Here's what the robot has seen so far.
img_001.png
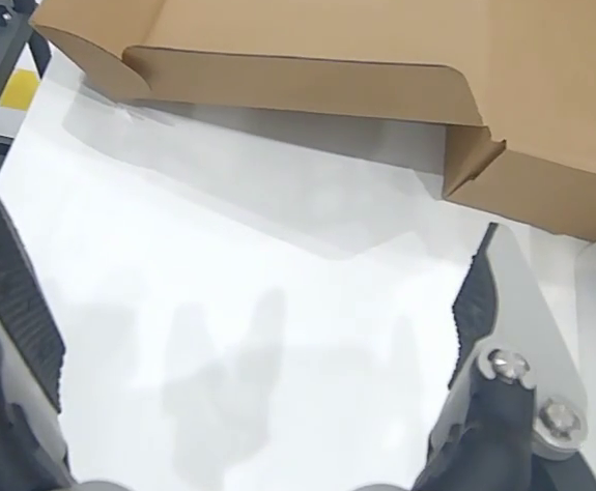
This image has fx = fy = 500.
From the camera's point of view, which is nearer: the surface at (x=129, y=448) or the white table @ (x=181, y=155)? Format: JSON {"answer": "surface at (x=129, y=448)"}
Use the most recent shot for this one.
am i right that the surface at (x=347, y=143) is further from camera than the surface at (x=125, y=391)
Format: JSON {"answer": true}
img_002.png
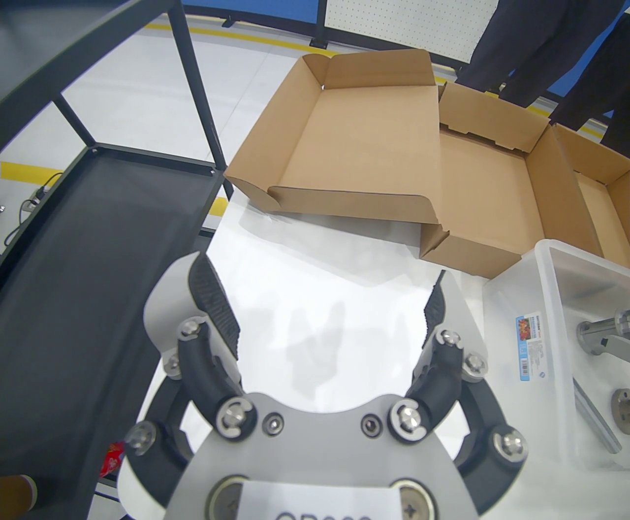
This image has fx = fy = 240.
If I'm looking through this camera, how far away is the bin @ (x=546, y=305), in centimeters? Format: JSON {"answer_cm": 19.5}
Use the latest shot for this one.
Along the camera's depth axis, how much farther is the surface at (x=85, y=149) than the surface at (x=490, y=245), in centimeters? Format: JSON {"answer_cm": 26.6}
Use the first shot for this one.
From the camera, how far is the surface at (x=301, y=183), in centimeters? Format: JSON {"answer_cm": 30.5}
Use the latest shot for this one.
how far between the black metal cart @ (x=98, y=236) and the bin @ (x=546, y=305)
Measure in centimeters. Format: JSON {"answer_cm": 69.8}
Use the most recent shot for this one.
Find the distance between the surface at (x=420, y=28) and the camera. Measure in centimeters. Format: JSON {"answer_cm": 134.8}
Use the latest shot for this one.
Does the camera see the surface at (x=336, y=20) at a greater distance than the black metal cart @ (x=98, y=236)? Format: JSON {"answer": true}
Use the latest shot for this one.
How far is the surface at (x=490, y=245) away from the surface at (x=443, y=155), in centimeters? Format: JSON {"answer_cm": 23.5}
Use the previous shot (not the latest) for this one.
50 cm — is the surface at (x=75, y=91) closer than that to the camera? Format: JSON {"answer": true}
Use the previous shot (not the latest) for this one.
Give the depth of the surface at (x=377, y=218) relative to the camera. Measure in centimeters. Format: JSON {"answer_cm": 30.8}
